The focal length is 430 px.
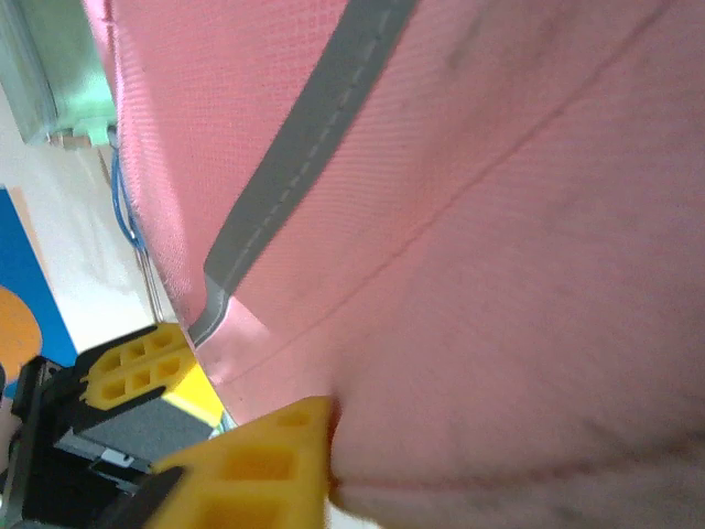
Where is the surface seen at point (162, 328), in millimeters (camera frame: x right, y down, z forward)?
(-95, 33, 219)

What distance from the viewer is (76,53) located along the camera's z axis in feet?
1.227

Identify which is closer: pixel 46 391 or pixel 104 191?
pixel 46 391

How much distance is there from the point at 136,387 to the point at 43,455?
0.042 metres

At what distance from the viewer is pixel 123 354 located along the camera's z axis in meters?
0.209

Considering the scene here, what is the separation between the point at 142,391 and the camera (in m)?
0.188

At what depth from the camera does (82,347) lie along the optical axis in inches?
26.45

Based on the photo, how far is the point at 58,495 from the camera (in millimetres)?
172

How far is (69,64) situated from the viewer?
373 mm

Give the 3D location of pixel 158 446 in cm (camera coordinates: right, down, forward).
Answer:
(-8.7, 8.3, 19.5)

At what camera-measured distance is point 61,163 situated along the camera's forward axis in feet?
2.157

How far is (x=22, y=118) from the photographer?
1.567 ft

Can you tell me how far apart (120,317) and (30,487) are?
1.953 feet

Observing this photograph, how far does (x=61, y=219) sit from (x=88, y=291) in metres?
0.117

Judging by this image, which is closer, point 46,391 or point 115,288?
point 46,391

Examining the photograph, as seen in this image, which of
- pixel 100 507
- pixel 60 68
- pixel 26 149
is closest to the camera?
pixel 100 507

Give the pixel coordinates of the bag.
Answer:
(496,220)
